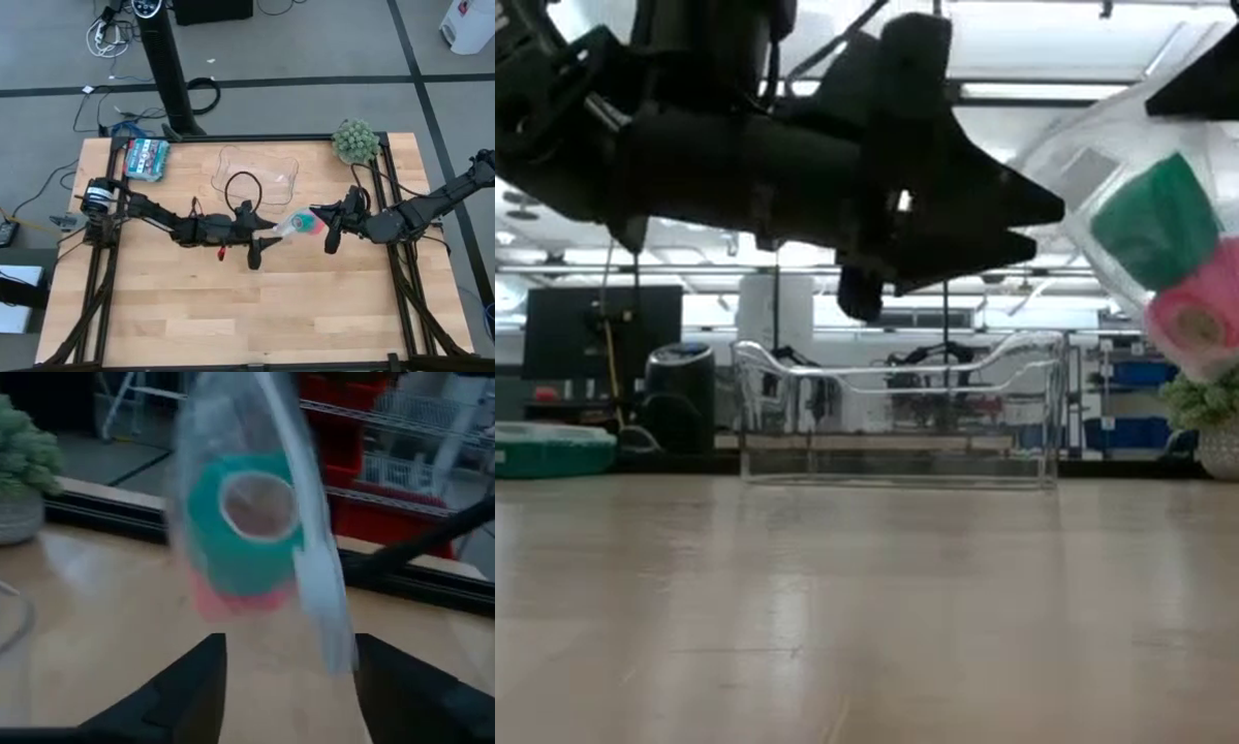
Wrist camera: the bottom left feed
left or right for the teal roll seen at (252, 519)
I'm going with left.
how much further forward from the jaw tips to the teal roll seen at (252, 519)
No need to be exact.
Roughly 3 centimeters ahead of the tips.
